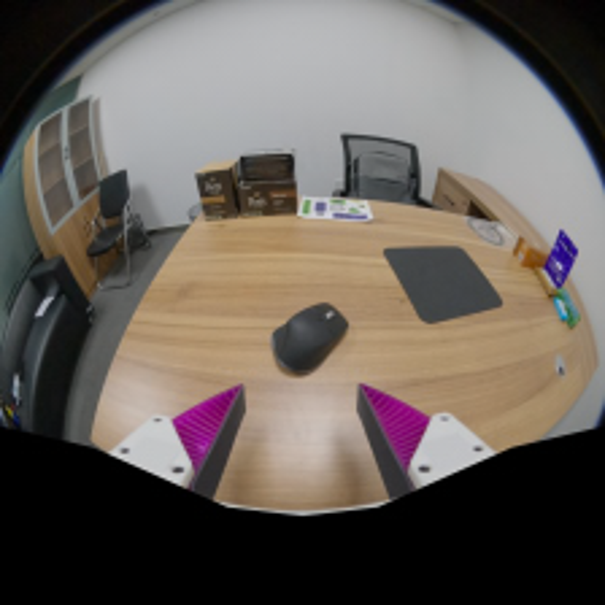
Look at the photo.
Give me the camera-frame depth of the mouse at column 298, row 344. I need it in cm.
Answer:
roughly 29.4 centimetres
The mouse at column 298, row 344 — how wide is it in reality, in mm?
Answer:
roughly 63 millimetres
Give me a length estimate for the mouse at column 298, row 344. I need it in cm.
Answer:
roughly 10.9 centimetres
